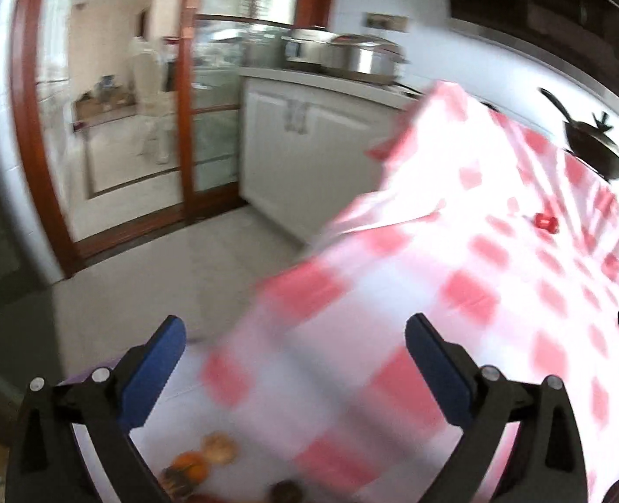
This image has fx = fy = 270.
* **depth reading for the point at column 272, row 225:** 141 cm
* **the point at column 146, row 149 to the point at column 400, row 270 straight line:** 250 cm
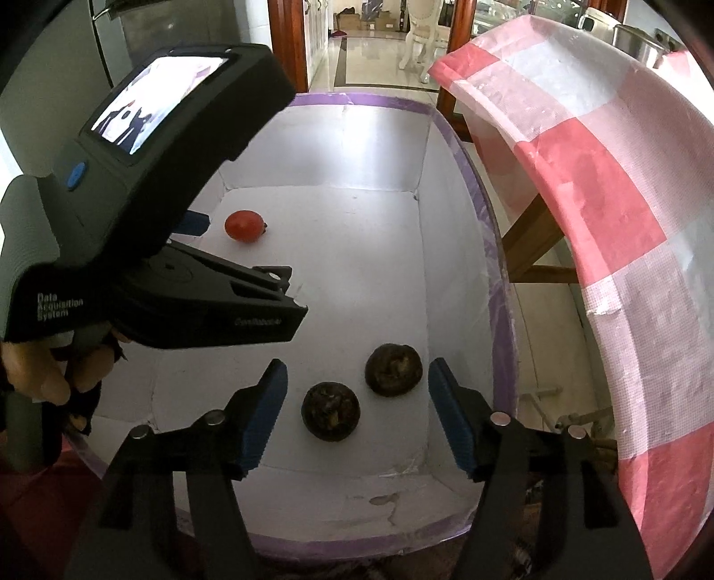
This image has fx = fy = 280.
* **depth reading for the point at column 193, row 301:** 7 cm
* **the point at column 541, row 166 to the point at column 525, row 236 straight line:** 14 cm
